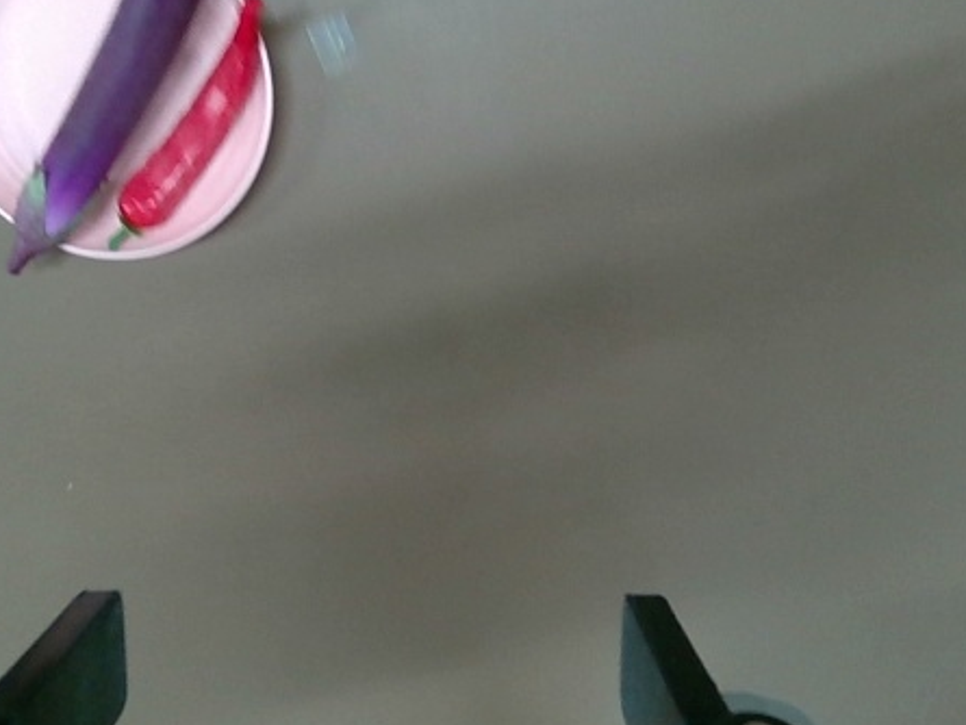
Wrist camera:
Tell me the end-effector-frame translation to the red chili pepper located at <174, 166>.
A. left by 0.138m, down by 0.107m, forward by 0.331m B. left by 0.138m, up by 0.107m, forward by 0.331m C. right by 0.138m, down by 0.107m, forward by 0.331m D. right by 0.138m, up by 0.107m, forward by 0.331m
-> B.
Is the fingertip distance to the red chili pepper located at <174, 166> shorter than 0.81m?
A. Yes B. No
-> A.
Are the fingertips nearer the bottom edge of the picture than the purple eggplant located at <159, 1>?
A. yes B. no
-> A.
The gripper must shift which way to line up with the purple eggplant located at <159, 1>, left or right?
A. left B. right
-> A.
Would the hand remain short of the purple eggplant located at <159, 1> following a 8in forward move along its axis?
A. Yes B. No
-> A.
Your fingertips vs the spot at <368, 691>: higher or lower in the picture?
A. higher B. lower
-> A.
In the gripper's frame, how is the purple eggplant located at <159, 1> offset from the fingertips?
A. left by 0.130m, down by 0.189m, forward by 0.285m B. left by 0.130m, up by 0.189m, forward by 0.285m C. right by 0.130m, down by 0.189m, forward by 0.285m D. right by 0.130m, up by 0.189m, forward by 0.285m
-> B.
